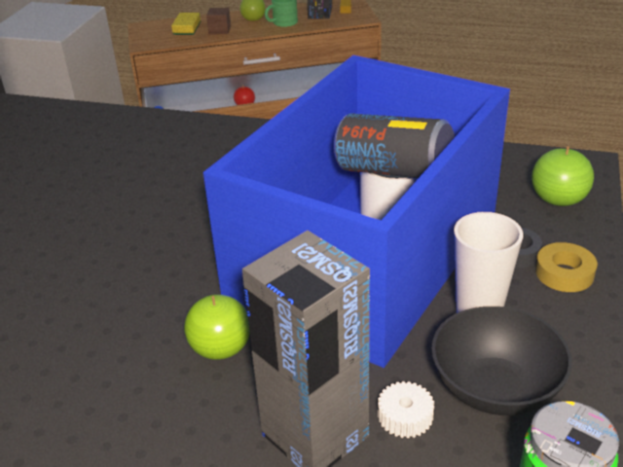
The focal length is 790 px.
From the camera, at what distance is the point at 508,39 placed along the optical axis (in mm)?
3622

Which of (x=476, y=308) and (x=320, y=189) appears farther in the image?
(x=320, y=189)

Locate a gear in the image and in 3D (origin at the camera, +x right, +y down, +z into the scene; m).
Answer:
[405, 410], at (0.085, 0.160, 0.713)

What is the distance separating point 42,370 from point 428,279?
40.7 centimetres

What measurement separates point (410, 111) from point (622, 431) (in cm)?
43.8

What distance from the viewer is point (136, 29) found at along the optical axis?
8.194 ft

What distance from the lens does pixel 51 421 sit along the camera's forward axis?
74.3 cm

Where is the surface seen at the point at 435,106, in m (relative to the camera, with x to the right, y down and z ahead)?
(0.147, -0.150, 0.928)

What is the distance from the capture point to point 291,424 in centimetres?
66.0

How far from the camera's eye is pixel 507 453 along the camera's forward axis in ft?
2.275

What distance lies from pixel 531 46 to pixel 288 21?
5.040 feet

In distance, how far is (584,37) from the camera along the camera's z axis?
3.606m

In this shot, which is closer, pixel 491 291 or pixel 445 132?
pixel 491 291

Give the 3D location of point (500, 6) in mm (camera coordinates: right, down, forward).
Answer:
(950, -1140, 3942)

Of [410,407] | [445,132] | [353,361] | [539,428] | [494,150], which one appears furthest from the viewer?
[494,150]

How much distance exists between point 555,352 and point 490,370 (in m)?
0.065

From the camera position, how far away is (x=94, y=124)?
120.4cm

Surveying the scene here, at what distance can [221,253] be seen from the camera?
82.0cm
